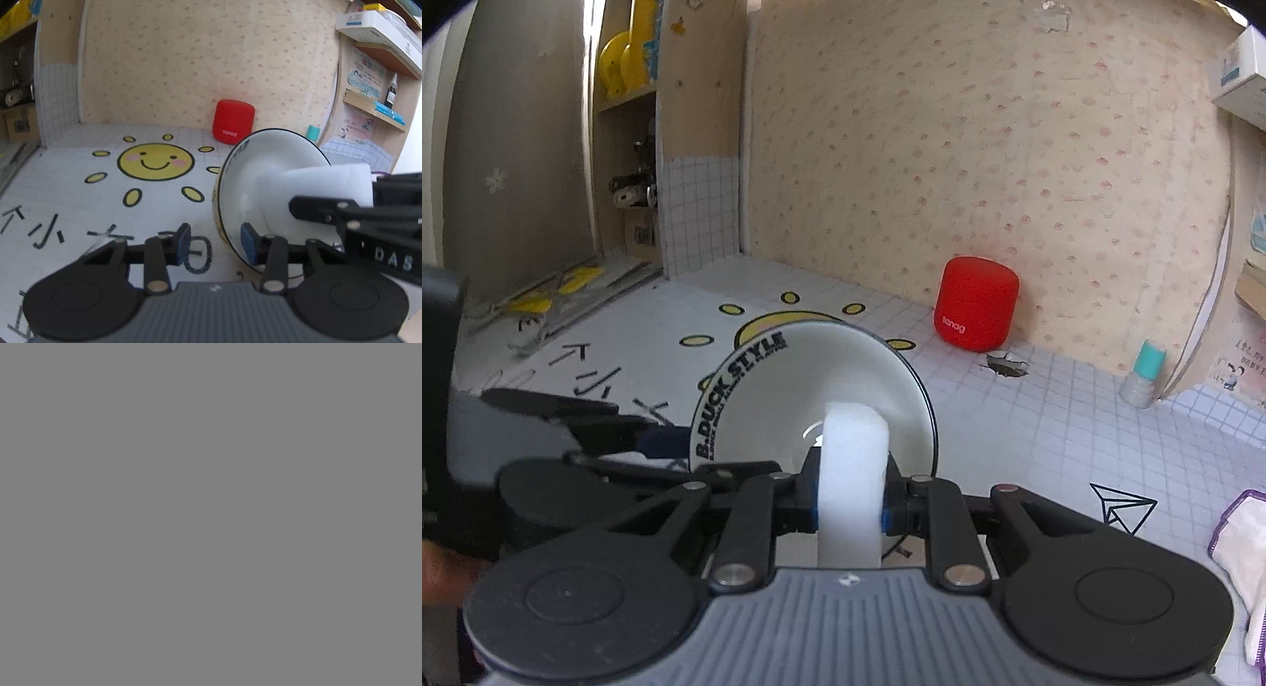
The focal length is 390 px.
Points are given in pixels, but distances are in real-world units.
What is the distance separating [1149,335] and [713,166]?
57.3 centimetres

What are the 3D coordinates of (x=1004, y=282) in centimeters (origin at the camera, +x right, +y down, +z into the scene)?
(14.6, -7.8, 34.3)

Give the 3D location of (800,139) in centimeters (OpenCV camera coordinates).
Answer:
(-6.2, -28.6, 43.6)

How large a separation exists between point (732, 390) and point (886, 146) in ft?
1.131

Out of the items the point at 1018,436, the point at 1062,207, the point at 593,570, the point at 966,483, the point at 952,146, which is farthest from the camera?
the point at 952,146

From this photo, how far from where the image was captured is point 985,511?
3.33 inches

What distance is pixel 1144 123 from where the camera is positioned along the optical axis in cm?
23.1

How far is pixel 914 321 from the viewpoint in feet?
1.392

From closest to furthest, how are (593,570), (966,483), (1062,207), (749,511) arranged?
(593,570) → (749,511) → (966,483) → (1062,207)

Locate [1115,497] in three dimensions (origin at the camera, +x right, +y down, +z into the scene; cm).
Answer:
(19.0, 9.4, 22.0)

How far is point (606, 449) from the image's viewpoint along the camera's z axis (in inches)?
6.65

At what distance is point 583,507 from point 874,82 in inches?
17.89

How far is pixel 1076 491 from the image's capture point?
9.02 inches

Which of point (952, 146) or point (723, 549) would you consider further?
point (952, 146)

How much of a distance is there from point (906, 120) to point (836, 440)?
387 millimetres

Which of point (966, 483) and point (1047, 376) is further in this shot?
point (1047, 376)

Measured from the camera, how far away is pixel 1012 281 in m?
0.347

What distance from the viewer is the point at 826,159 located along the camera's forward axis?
0.434 meters

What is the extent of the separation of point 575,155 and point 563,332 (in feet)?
1.132

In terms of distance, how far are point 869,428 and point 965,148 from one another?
359 millimetres

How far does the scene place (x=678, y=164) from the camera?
41.6 cm

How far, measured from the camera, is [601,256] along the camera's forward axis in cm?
55.6

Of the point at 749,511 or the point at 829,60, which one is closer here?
the point at 749,511
